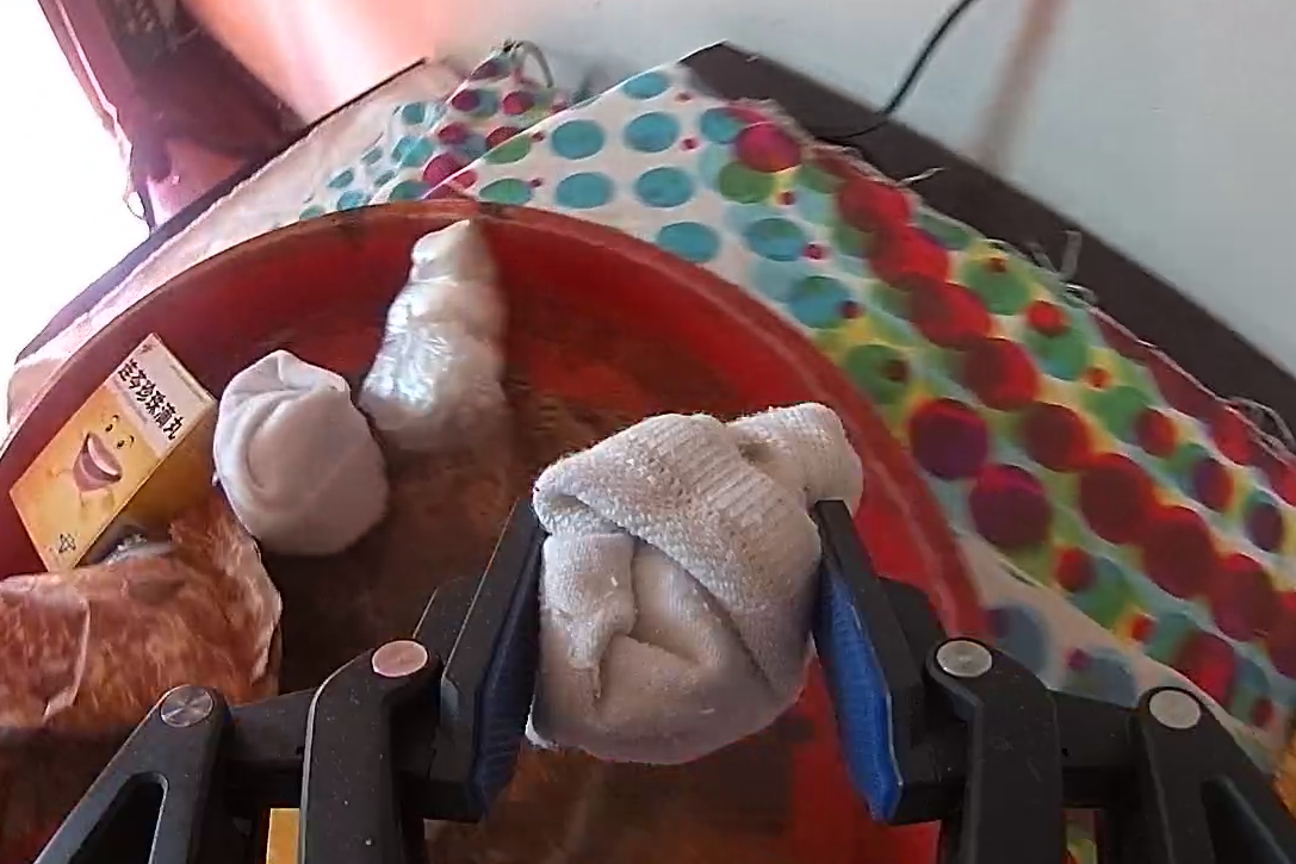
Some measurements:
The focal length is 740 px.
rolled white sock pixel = (682, 597)
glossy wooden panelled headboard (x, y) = No glossy wooden panelled headboard in view.
